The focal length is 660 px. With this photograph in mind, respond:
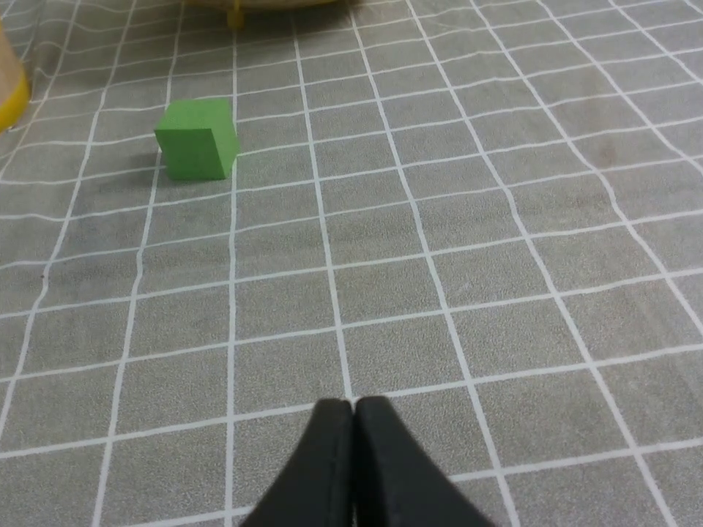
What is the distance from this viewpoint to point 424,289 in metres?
0.313

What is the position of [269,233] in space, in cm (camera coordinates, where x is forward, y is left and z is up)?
(35.3, 4.4, 1.6)

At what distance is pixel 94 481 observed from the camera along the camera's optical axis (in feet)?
0.828

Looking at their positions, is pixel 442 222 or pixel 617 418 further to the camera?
pixel 442 222

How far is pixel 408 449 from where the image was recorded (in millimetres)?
95

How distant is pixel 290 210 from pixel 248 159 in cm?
6.0

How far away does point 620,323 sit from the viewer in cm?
28.8

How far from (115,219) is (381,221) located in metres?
0.151

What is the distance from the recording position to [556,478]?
239 mm

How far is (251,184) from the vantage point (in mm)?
386

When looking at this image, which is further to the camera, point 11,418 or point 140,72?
point 140,72

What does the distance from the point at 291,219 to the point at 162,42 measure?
0.272 meters

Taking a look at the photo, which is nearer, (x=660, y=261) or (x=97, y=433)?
(x=97, y=433)

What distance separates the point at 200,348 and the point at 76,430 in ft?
0.200

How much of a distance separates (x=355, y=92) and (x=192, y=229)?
162mm

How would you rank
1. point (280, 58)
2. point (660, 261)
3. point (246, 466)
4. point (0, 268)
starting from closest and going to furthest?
1. point (246, 466)
2. point (660, 261)
3. point (0, 268)
4. point (280, 58)

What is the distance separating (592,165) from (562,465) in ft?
0.624

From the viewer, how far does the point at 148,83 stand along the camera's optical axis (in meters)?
0.492

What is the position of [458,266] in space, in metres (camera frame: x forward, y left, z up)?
(0.322, -0.051, -0.001)

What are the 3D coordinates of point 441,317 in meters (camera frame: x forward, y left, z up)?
(0.299, -0.040, -0.024)

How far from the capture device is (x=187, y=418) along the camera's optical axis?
27.0cm

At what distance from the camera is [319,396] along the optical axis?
0.273 meters

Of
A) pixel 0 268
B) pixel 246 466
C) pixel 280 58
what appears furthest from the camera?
pixel 280 58
